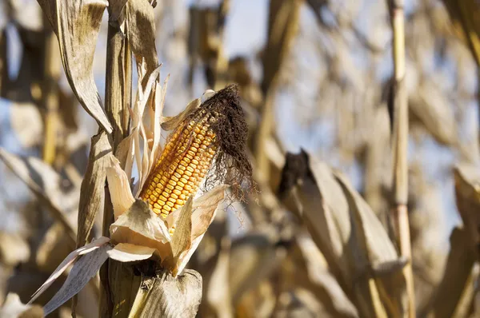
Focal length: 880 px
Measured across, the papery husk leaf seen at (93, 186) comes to 3 cm.
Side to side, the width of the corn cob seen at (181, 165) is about 4 cm.
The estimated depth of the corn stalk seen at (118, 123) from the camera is 80 cm.
